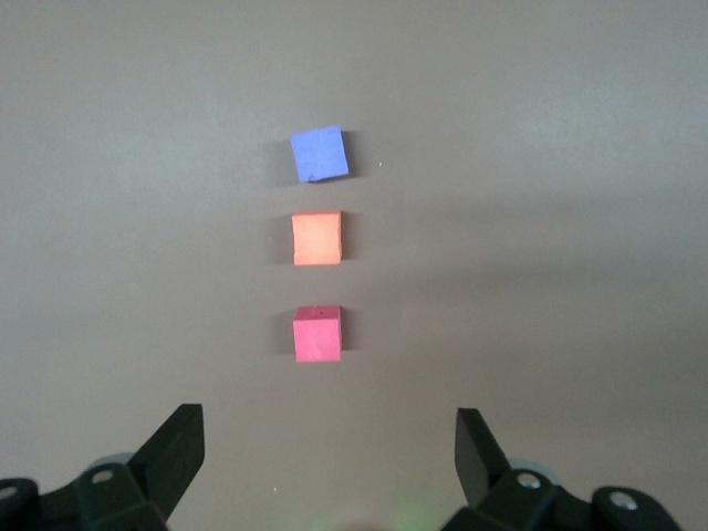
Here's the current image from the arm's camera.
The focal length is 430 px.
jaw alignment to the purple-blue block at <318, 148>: 1.5in to the left, 7.0in up
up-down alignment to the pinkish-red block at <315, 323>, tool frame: 1.7in down
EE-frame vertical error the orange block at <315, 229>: 3.2in up
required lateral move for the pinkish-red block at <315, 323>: left
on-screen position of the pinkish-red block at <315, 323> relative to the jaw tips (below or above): above
